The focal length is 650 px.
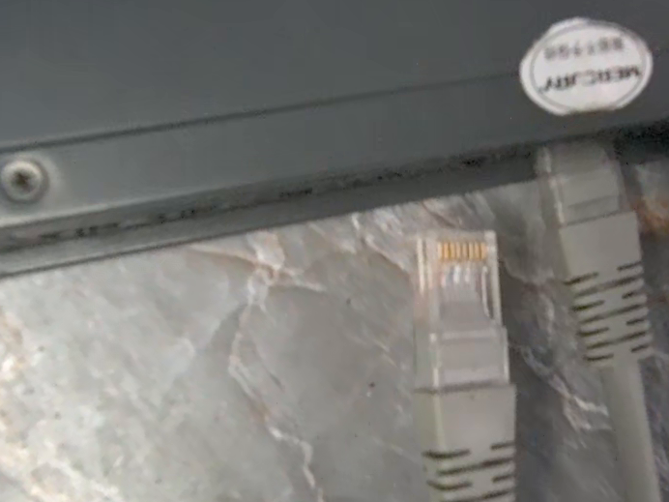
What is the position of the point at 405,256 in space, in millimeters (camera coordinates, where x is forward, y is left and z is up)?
(113, -13, -1)

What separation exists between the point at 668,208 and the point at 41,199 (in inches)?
3.94

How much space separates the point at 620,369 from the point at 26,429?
93 mm

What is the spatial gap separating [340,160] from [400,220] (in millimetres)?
27

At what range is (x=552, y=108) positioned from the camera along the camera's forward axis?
0.089m

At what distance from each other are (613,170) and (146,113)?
6.7cm

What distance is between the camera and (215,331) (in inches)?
4.45

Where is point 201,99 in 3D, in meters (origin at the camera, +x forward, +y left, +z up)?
(0.090, 0.016, 0.018)

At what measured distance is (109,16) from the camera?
9.0 cm

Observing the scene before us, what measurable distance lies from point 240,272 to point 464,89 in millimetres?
47

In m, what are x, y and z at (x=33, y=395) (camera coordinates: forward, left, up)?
(0.113, 0.045, -0.021)

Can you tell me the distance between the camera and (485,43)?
8.9 cm

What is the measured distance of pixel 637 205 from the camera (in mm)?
113

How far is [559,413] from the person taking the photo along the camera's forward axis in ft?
0.366

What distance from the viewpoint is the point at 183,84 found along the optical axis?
0.295ft

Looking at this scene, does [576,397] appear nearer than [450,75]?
No

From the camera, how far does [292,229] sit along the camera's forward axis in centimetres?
11.3

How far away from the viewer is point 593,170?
3.79 inches

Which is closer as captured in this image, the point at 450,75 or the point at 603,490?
the point at 450,75

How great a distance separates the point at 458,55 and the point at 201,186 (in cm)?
3.8
